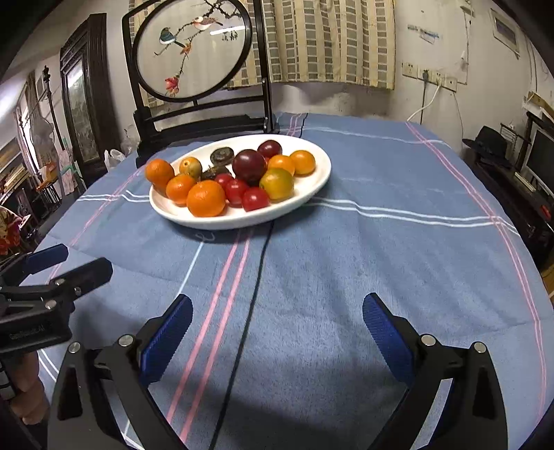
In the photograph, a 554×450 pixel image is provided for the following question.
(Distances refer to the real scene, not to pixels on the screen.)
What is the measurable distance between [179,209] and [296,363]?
0.751 ft

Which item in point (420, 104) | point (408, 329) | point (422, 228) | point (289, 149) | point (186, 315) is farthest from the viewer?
point (420, 104)

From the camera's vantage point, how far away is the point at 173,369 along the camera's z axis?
126mm

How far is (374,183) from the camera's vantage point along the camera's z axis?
0.933 ft

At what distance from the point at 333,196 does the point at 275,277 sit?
13.7 cm

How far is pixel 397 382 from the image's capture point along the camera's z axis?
0.342ft

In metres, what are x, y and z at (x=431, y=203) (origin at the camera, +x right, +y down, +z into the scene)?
(0.213, -0.044, 0.238)

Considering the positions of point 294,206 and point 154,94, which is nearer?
point 294,206

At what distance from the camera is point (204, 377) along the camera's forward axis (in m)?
0.12

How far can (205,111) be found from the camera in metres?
1.05

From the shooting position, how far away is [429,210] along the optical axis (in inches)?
9.06

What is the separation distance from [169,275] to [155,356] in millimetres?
147

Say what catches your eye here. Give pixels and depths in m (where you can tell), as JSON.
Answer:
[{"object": "white plate", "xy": [312, 189], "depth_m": 0.218}, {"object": "thin dark cord", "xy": [260, 270]}, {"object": "black-framed round embroidered screen", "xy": [194, 52]}]

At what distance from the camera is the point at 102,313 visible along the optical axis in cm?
15.8

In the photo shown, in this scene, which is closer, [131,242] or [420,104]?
[131,242]

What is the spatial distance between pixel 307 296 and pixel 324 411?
0.304ft

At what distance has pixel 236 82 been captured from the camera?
79.6 cm

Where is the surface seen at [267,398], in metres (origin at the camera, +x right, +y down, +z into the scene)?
(-0.007, 0.108, 0.111)
